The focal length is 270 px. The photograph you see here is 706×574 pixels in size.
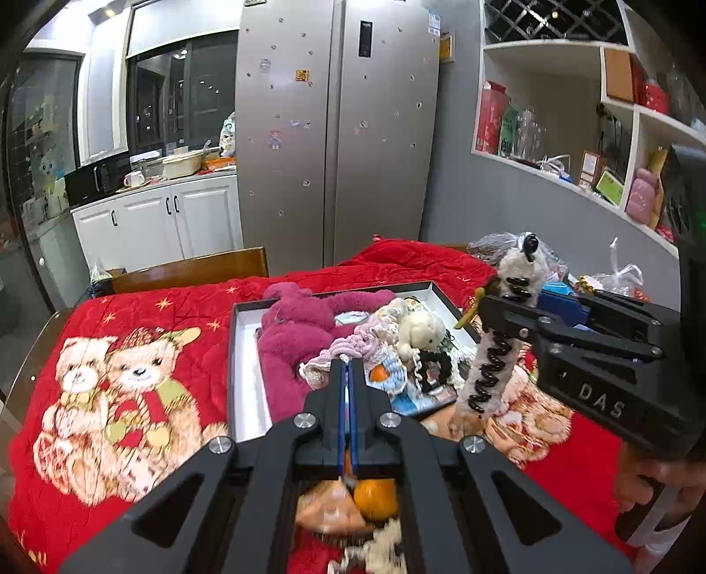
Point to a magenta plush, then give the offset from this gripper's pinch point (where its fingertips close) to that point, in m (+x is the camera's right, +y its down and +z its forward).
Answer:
[291, 340], offset (-0.056, 0.011, 0.143)

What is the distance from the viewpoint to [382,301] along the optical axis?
353mm

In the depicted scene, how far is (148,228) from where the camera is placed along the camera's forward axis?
1.35 m

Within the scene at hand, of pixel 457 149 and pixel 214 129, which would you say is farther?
pixel 214 129

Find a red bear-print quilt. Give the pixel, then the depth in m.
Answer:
(133,375), 0.276 m

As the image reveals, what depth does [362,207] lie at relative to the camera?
1.24m

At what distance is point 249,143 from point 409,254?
2.858 feet

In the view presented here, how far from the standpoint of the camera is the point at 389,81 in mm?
904

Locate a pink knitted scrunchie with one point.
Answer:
[353,342]

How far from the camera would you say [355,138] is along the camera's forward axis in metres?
1.04

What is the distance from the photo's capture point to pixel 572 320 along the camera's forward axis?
0.411 feet

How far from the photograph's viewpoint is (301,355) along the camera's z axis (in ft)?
0.88

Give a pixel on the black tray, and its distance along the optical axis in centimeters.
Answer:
(233, 353), 30.0 centimeters

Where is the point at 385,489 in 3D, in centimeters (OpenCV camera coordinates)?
(3.1, 15.0, 17.1)

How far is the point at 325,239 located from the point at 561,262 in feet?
3.41

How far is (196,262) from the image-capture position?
0.53 metres

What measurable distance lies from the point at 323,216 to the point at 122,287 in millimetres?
937

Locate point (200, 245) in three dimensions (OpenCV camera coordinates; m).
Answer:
(-0.938, -0.320, 1.545)

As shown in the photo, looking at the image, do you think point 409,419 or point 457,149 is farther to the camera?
point 457,149

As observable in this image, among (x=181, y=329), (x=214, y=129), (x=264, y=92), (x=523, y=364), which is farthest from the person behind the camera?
(x=214, y=129)

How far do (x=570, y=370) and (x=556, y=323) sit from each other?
0.133ft

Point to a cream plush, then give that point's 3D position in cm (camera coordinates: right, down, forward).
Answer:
(422, 329), at (9.2, 4.1, 32.0)
